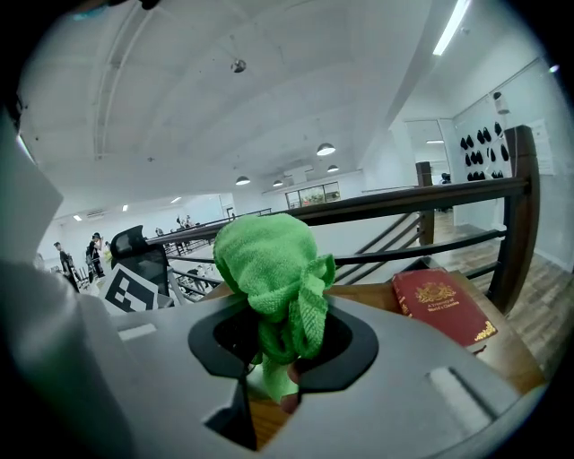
Where in the image can you see the cloth?
=> 274,268
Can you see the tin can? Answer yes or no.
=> no
